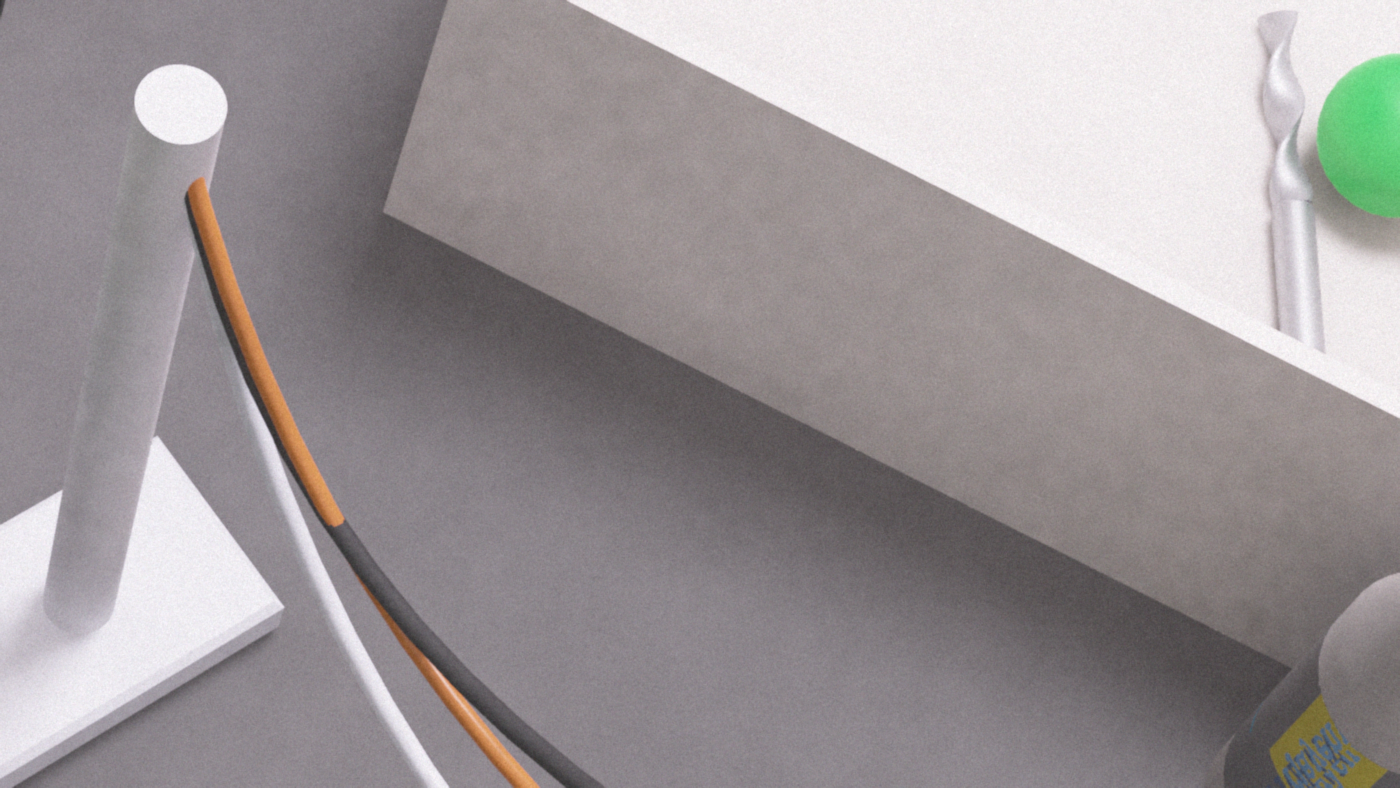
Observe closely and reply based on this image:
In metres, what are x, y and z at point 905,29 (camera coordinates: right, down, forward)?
(0.054, -0.095, 1.040)

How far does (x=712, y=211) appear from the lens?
925mm

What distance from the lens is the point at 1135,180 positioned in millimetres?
1035

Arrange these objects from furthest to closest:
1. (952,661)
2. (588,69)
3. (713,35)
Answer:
(713,35) > (952,661) > (588,69)

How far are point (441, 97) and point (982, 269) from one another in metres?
0.135

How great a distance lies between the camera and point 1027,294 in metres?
0.900

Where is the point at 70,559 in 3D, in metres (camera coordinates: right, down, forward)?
(-0.137, 0.036, 0.868)

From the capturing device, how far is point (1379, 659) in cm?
87.0

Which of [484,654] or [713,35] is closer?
[484,654]

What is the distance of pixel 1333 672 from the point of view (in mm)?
884

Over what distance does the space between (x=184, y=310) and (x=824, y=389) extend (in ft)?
0.512

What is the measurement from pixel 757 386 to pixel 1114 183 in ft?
0.394

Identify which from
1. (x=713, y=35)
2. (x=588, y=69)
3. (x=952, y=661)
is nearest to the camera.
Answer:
(x=588, y=69)

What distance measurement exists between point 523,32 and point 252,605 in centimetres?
14.5

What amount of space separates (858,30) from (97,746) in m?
0.283

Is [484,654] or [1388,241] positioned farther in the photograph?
[1388,241]

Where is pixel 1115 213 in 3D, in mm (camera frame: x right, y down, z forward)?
(108, -47, 1029)

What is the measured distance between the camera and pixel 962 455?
966mm

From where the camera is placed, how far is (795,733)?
94.5 centimetres

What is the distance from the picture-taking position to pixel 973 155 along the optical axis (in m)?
1.027

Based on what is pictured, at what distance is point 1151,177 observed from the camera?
1.036m

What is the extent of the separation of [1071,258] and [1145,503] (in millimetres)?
92
